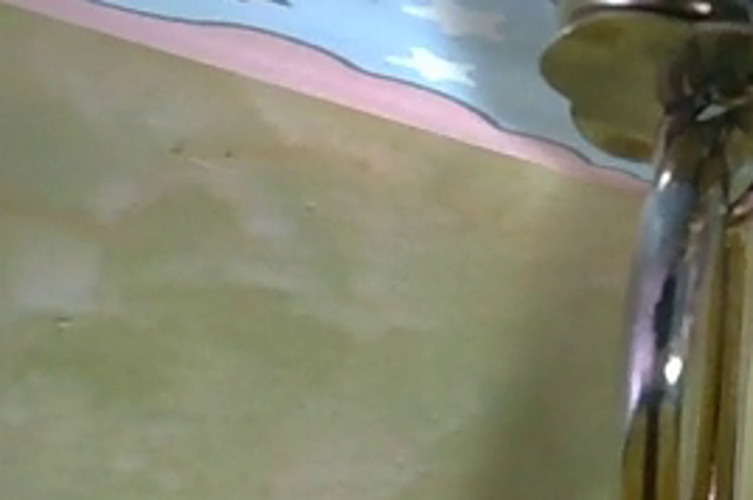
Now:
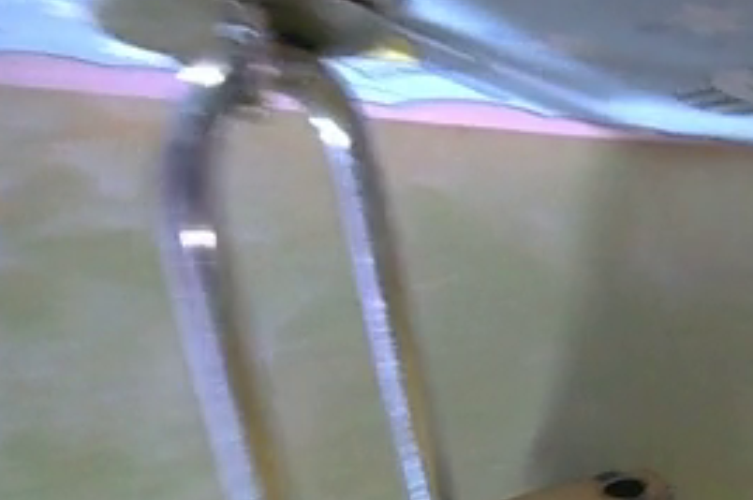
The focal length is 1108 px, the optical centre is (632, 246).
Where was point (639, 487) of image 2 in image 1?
out of view
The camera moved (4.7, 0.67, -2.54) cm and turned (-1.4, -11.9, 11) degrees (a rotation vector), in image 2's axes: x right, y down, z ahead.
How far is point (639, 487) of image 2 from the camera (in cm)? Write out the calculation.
Match in image 1: out of view, so can't triangulate
Depth ≈ 12.2 cm
